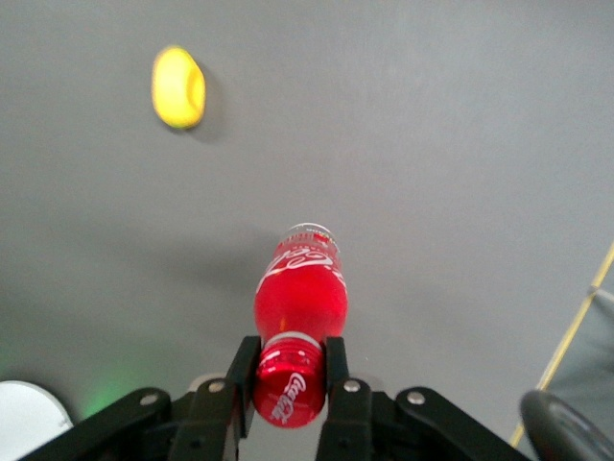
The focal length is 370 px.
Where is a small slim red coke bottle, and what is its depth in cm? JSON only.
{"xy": [301, 295], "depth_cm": 16.4}
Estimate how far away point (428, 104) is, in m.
0.44
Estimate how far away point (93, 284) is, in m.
0.49
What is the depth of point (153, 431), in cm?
9.8
